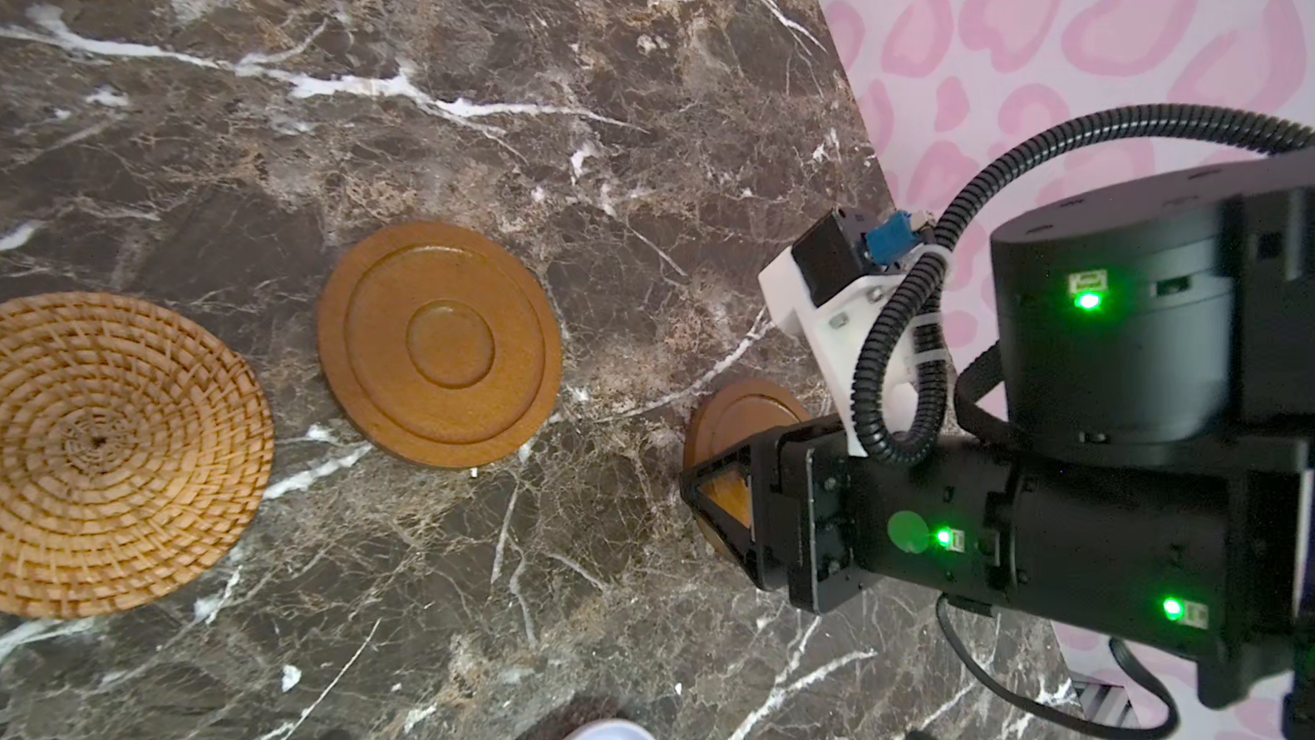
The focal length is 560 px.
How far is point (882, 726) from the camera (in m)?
0.363
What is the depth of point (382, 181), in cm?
26.6
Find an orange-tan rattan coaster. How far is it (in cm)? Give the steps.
Location: (69, 446)
Opposite edges: (67, 293), (67, 618)
Size in pixels = 618 − 293 = 325 px
Physical size ≈ 10.6 cm
Depth = focal length × physical size ÷ size in pixels = 560 × 10.6 ÷ 325 = 18.3 cm
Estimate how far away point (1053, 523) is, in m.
0.170
